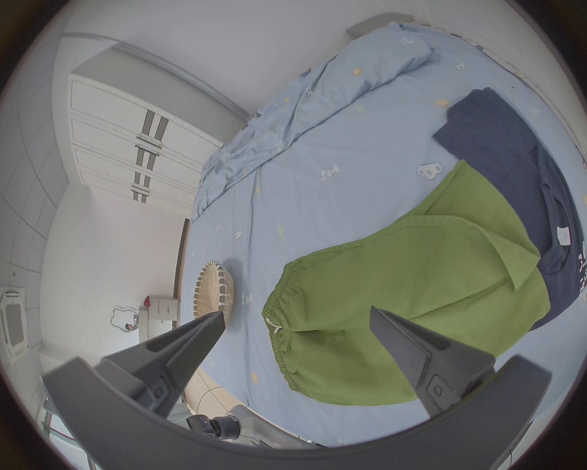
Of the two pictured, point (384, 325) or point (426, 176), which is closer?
point (384, 325)

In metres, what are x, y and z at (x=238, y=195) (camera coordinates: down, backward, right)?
(-0.179, -0.685, -0.250)

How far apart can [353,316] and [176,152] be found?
5.229 feet

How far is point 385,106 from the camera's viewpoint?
310 mm

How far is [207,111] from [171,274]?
290.7 cm

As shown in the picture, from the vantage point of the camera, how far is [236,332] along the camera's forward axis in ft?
1.487

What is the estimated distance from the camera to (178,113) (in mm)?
799

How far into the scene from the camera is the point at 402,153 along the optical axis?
10.46 inches

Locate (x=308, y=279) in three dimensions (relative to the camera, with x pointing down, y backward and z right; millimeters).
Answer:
(88, -309, 29)

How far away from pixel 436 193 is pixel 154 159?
71.55 inches

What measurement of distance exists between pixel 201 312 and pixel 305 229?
0.542 meters

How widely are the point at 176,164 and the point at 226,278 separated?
136.6 cm

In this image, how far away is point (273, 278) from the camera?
0.412 m

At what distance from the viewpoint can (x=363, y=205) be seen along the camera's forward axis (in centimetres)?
30.2

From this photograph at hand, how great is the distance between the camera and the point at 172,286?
2.555 m

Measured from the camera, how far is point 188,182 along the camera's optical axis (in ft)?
4.700

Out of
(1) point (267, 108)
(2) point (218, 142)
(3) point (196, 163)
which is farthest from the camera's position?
(3) point (196, 163)

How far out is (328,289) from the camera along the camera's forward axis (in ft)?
0.864

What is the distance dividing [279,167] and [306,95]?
287 mm

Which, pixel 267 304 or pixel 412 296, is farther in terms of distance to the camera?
pixel 267 304

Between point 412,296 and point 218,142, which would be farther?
point 218,142

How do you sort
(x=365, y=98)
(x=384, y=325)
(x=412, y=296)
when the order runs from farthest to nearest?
1. (x=365, y=98)
2. (x=412, y=296)
3. (x=384, y=325)

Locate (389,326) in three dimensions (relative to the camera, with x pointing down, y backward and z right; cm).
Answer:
(4.6, -6.5, 4.8)
